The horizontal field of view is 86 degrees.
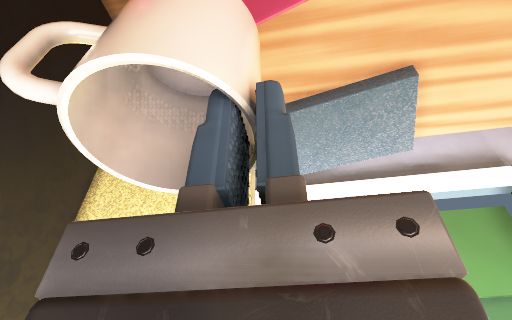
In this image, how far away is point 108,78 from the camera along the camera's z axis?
0.492 feet

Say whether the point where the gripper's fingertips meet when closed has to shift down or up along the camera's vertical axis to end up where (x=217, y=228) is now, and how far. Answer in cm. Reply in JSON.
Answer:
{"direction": "down", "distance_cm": 3.7}

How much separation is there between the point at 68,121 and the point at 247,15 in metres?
0.107

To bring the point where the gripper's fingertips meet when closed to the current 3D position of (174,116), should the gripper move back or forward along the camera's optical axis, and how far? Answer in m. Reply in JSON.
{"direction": "forward", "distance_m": 0.063}

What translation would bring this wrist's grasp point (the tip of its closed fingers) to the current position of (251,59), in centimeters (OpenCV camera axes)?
(0.0, -2.9, 0.4)

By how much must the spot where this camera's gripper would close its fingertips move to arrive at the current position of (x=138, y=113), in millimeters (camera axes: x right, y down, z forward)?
(-73, -9, 44)

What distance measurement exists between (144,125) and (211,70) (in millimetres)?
92

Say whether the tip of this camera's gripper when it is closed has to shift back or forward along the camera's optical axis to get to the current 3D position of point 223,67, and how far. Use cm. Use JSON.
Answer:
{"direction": "back", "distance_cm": 2.3}

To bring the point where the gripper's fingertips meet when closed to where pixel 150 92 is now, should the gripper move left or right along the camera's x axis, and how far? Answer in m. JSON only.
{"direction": "left", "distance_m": 0.071}

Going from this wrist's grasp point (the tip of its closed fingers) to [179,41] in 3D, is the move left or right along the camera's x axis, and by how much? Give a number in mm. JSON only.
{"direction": "left", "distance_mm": 27}

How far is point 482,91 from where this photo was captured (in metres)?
0.504

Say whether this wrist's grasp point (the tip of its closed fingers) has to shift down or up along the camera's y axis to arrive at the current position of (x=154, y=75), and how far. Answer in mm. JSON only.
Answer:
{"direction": "up", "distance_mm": 40}

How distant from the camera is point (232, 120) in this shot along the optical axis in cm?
10.7

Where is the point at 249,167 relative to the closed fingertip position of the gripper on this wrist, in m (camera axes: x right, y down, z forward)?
(-0.002, 0.024, 0.011)

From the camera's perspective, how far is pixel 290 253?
0.060m

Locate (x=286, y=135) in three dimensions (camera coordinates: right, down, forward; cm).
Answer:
(1.0, -0.8, 9.1)

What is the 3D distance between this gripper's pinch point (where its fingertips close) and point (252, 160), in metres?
0.022

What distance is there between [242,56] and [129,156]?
0.086m

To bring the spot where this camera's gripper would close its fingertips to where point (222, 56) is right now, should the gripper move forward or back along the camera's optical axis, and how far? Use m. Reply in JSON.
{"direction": "back", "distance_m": 0.019}

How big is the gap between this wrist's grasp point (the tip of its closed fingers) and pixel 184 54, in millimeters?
43
